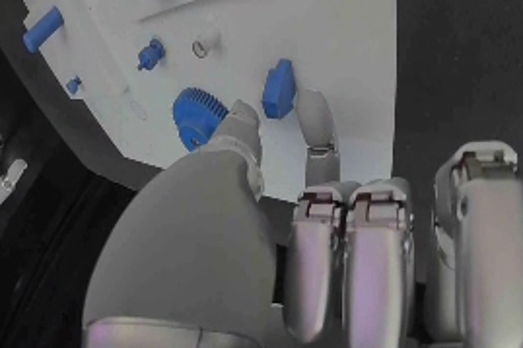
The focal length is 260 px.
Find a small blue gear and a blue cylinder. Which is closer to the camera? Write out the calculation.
Small blue gear: pixel (197, 115), depth: about 19.0 cm
Blue cylinder: pixel (51, 20), depth: about 16.6 cm
Depths: 16.6 < 19.0
Closer to the camera: blue cylinder
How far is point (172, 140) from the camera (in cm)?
27.2
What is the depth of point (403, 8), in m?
0.100
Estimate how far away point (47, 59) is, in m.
0.243
